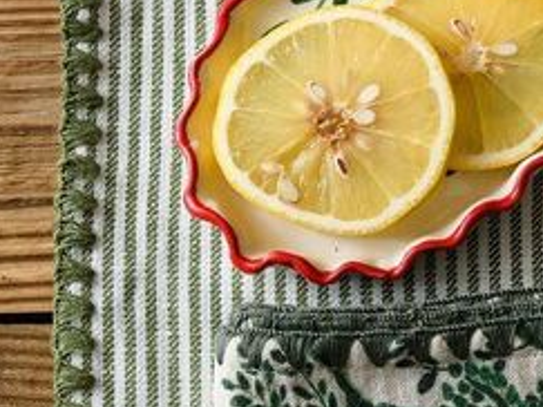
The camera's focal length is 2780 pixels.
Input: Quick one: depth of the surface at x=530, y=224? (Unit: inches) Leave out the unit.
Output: 30.1
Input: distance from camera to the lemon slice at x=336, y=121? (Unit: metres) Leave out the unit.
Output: 0.740
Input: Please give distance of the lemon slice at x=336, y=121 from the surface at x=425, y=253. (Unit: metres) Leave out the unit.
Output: 0.046
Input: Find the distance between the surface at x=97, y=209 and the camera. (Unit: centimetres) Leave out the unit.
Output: 77.5
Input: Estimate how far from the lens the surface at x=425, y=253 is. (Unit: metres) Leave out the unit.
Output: 0.760
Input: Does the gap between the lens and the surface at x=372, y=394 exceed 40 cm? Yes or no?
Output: yes
